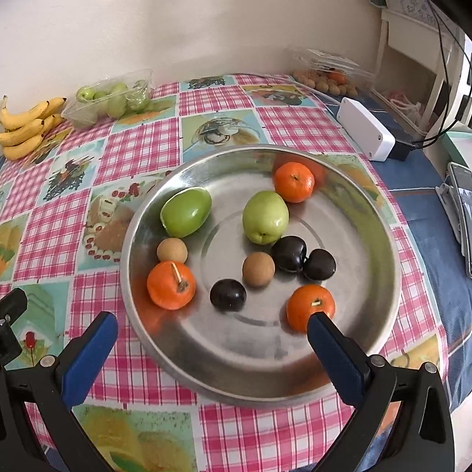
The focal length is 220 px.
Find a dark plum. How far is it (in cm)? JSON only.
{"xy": [227, 294], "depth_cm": 15.8}
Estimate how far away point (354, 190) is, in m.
0.18
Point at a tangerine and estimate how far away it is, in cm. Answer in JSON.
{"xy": [294, 180], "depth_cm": 18.6}
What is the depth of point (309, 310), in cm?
13.7
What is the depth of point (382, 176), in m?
0.22
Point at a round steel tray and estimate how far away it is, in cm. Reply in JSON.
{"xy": [245, 358], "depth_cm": 15.4}
